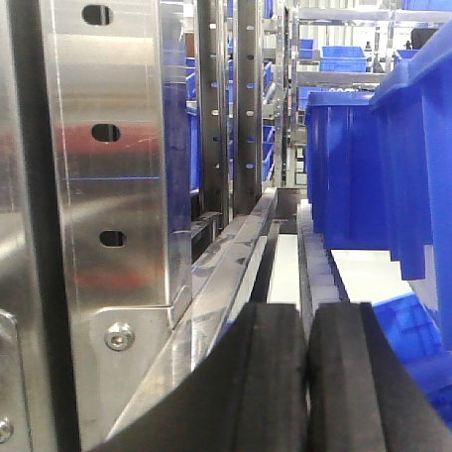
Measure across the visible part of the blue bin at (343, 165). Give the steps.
True size ≈ 17.0 cm
Edge pixels: (338, 92), (350, 248)
Size in the image = sqrt((350 - 338)^2 + (248 - 92)^2) = 156 px
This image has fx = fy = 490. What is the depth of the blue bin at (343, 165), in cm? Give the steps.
Depth = focal length * true size / size in the image = 490 * 17.0 / 156 = 53.4 cm
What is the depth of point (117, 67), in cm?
21.2
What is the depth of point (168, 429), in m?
0.070
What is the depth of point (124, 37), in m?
0.212
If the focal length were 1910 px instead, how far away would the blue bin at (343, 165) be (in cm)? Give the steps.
Depth = focal length * true size / size in the image = 1910 * 17.0 / 156 = 208.1 cm
